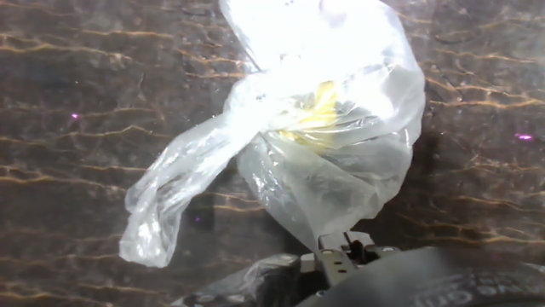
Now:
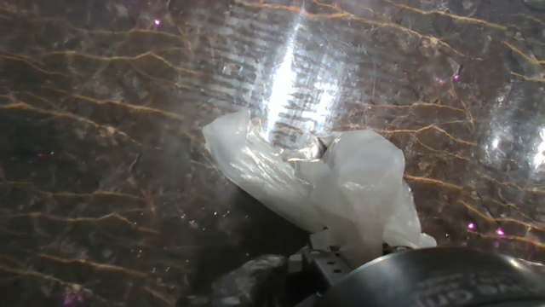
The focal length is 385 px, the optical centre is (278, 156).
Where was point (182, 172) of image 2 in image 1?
[180, 84]
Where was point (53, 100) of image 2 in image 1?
[68, 37]
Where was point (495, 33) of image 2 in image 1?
out of view
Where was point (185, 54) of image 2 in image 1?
out of view
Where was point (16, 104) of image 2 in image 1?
[41, 46]
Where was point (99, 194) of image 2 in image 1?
[118, 111]
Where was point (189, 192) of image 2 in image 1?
[189, 100]
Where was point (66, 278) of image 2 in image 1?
[106, 181]
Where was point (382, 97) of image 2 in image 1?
out of view
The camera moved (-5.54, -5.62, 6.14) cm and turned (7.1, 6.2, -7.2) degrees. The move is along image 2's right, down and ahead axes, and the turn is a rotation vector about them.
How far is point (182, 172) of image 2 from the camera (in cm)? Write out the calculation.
Match in image 1: (180, 84)
Lens distortion: small
Corrected for the turn = (180, 84) rotated by (-7.1, -6.2, 7.2) degrees = (144, 116)
Disparity in y = 116 − 172 = -56 px
Pixels from centre = 116 − 156 = -40 px
Depth = (focal length × move down − pixels from centre × move ahead) ÷ disparity = (385 × (-5.62) − (-40) × 6.14) ÷ (-56) = (-2163.7 − (-245.6)) ÷ (-56) = -1918.1 ÷ (-56) = 34.3 cm
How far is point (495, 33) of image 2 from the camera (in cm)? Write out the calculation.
Match in image 1: out of view, so can't triangulate
Estimated depth ≈ 34.1 cm
